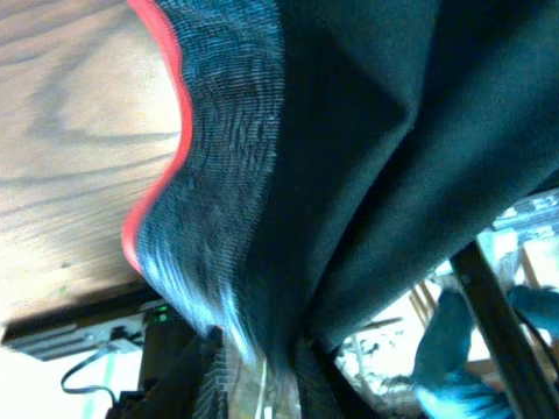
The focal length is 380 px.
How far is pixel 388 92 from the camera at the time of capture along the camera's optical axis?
0.154m

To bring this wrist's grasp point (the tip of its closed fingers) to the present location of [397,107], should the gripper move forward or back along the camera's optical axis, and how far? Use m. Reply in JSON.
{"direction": "forward", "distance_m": 0.056}

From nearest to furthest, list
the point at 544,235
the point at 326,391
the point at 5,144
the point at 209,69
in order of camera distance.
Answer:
the point at 326,391 < the point at 209,69 < the point at 5,144 < the point at 544,235

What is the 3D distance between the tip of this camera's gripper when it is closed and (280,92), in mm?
88

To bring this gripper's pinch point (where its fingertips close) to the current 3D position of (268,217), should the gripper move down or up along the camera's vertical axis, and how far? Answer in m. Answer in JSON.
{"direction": "up", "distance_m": 0.032}

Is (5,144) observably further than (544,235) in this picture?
No

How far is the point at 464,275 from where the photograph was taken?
0.892 ft

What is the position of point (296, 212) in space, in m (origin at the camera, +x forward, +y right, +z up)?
(0.120, 0.005, -0.001)

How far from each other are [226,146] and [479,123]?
10.5cm

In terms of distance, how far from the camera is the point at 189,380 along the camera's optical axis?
6.4 centimetres

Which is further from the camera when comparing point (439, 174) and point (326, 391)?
point (439, 174)

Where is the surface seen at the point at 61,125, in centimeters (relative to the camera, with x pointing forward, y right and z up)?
(21.1, -12.6, 4.9)

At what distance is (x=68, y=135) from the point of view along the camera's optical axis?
8.53 inches

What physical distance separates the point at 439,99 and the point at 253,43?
0.265 ft

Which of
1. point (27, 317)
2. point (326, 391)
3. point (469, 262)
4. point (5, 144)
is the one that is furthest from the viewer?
point (27, 317)

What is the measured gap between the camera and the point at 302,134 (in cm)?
13.5

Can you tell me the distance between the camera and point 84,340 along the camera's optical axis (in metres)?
0.363

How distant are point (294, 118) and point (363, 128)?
0.028 metres

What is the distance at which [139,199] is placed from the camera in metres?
0.262

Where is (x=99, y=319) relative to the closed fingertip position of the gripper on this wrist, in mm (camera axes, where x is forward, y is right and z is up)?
(250, -163, -70)

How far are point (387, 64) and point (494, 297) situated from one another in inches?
7.27

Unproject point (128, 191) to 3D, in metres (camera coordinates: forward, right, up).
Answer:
(0.255, -0.104, 0.012)

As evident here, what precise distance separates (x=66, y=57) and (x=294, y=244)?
0.157 meters

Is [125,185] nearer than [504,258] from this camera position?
Yes

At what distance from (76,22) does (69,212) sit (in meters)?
0.142

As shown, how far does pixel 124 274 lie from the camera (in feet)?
1.082

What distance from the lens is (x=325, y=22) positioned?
6.04 inches
